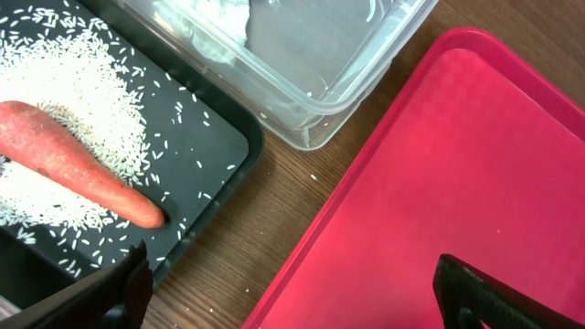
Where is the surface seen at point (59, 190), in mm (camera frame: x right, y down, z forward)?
(-179, 19, 225)

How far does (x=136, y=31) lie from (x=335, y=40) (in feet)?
0.54

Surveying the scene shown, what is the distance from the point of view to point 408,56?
285mm

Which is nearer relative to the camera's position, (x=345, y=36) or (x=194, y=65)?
(x=194, y=65)

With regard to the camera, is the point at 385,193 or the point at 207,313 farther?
the point at 385,193

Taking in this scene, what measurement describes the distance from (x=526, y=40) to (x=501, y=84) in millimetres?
64

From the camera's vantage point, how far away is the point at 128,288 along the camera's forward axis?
83 mm

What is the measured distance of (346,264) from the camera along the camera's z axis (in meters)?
0.26

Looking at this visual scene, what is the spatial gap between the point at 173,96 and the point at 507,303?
24.8 cm

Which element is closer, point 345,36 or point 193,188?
point 193,188

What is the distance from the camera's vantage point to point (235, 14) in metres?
0.26

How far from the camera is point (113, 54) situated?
9.40 inches

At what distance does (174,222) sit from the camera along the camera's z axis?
23.6cm

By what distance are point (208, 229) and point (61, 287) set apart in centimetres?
11.0

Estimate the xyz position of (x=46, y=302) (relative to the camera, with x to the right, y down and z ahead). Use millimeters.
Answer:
(-53, 30, 64)

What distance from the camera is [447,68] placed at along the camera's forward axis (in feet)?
0.94

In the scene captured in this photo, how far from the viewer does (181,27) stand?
0.738 ft

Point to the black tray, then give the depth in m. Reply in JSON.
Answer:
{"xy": [210, 156], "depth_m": 0.245}

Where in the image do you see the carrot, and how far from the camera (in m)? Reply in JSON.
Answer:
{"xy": [74, 160], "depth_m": 0.208}
